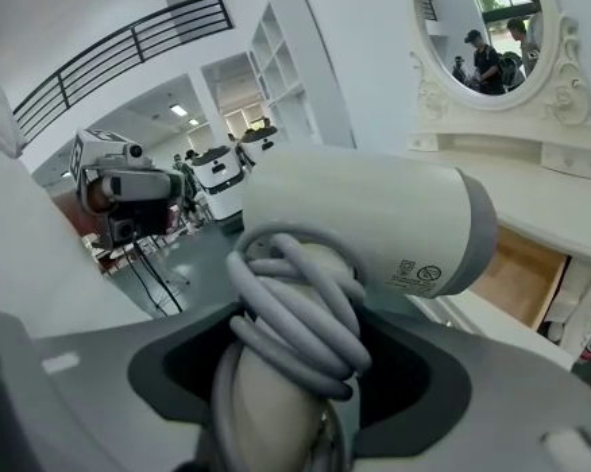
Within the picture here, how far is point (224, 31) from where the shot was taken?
7.596 feet

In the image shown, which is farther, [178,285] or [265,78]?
[178,285]

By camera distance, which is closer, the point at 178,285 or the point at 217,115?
the point at 178,285

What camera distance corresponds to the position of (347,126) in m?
1.375

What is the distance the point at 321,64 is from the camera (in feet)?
3.741

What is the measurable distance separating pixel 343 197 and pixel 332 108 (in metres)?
1.524

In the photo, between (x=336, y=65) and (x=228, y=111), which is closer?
(x=336, y=65)

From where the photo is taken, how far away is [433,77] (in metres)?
0.588

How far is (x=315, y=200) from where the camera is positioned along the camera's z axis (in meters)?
0.088

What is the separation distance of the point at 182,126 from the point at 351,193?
5.391 m

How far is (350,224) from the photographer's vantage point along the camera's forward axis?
3.43 inches

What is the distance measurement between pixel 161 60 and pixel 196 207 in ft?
8.788

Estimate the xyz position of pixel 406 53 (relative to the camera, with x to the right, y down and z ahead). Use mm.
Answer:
(491, -787, 615)

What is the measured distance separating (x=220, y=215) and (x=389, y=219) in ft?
9.112

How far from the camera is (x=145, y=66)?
2.205m

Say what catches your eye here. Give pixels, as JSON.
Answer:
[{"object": "cord", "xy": [294, 317]}]

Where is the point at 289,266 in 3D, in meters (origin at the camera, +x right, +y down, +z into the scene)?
(-0.002, 0.012, 0.079)

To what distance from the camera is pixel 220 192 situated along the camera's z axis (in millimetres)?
2506
